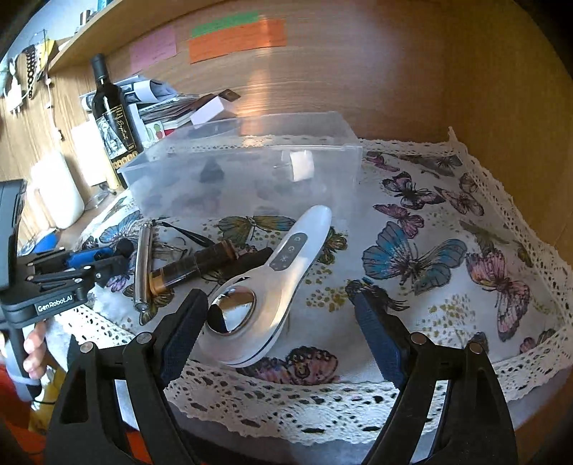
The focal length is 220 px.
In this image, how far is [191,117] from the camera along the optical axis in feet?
1.15

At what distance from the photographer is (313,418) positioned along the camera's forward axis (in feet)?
0.26

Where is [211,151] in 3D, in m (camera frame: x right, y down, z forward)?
(-0.061, -0.074, 0.174)

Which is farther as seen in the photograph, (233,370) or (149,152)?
(149,152)

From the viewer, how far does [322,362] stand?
0.11 meters

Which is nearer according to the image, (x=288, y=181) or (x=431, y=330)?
(x=431, y=330)

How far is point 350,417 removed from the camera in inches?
3.06

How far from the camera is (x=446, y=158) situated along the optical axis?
0.909ft

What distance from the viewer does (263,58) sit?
0.32m

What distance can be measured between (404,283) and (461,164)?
27.7 centimetres

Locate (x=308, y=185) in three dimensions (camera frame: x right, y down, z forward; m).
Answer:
(0.024, -0.046, 0.190)

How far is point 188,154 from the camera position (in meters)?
0.17

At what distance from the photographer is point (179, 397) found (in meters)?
0.09

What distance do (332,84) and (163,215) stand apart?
365 millimetres

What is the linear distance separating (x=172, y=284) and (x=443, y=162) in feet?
1.32

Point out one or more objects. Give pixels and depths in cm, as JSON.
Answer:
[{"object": "butterfly cloth", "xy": [412, 229], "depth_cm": 18.2}]

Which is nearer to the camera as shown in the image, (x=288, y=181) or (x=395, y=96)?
(x=288, y=181)

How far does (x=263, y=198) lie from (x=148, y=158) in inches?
6.83
